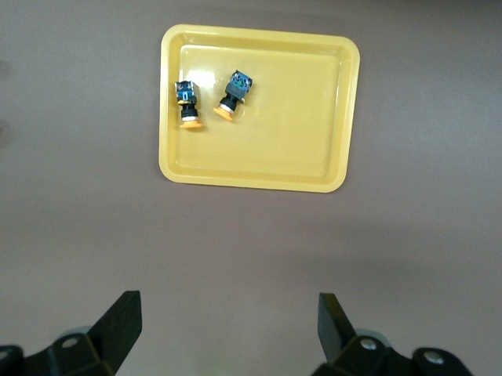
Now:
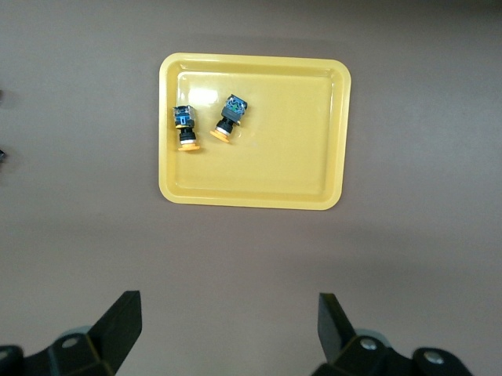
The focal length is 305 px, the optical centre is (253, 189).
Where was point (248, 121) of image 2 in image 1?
[252, 99]
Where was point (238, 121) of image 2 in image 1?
[243, 98]
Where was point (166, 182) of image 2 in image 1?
[166, 161]
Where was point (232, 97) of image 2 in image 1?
[237, 73]
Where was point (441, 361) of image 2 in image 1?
on the gripper
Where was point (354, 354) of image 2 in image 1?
on the gripper
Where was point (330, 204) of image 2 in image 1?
[334, 186]
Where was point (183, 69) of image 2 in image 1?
[186, 42]
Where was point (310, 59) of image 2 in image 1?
[318, 36]
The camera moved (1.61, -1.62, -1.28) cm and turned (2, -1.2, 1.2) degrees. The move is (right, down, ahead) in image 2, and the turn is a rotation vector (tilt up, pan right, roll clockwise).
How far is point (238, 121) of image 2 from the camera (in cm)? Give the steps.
In image 1: (243, 98)
Lens distortion: small
Without the rotation = (243, 98) rotated by (-2, 1.2, -1.2) degrees = (248, 110)
Disparity in y = 110 - 121 = -11 px
Pixels from centre = 110 - 189 = -79 px
Depth = (focal length * move down - pixels from centre * move ahead) / disparity = (305 * (-1.62) - (-79) * (-1.28)) / (-11) = (-494.1 - 101.12) / (-11) = -595.22 / (-11) = 54.1 cm
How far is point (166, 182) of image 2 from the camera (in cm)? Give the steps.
In image 1: (166, 161)
Lens distortion: small
Without the rotation = (166, 161) rotated by (-2, 1.2, -1.2) degrees = (173, 174)
Disparity in y = 174 - 182 = -8 px, too small to triangulate
Estimated depth ~ 55.9 cm
